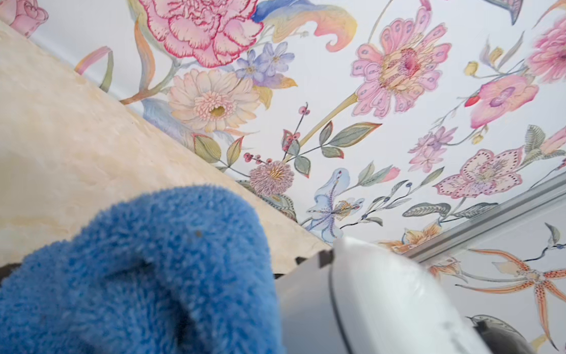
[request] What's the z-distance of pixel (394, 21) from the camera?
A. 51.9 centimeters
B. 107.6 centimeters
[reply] A.
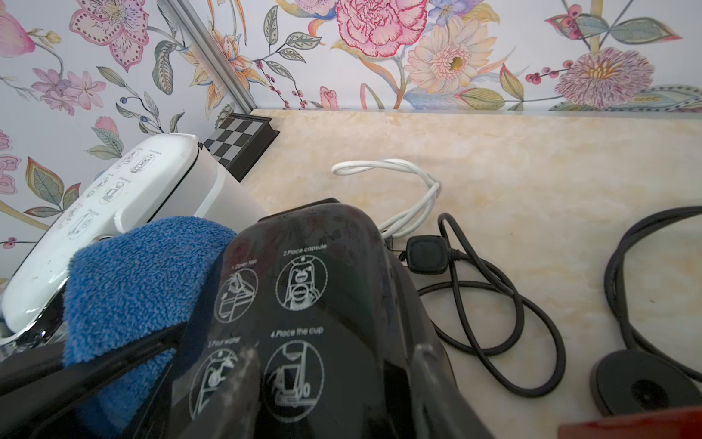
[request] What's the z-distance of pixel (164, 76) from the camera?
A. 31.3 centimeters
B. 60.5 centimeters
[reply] B.
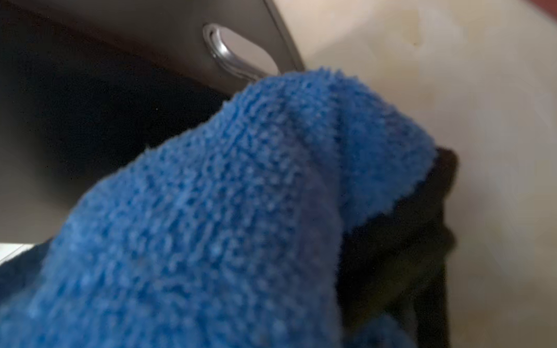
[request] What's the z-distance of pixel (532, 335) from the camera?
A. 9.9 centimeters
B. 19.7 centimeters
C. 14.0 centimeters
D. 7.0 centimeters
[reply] A.
